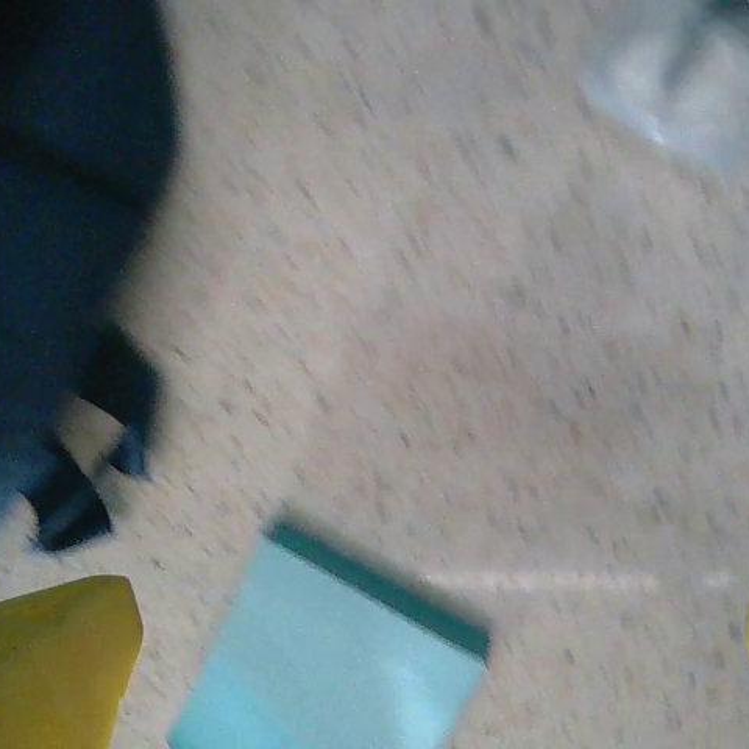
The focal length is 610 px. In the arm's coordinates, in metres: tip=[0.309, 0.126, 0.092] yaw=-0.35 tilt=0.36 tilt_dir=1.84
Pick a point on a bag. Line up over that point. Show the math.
Bag: pixel (53, 133)
Where the gripper would land: (502, 455)
Error right in the picture ≈ -0.113 m
Error up in the picture ≈ 0.089 m
Picture right, in the arm's axes = (cos(yaw), sin(yaw)) = (cos(-0.35), sin(-0.35)) = (0.939, -0.343)
Picture up, in the arm's axes = (-sin(yaw), cos(yaw)) = (0.343, 0.939)
Move = error right * picture right + error up * picture up = -0.113 * (0.939, -0.343) + 0.089 * (0.343, 0.939) = (-0.076, 0.122) m
Goal = tip + move = (0.309, 0.126) + (-0.076, 0.122) = (0.233, 0.248) m
Distance to move = sqrt((-0.076)^2 + 0.122^2) = 0.144 m
Lined up to begin with (within 0.02 m)? 0.144 >= 0.02, so no
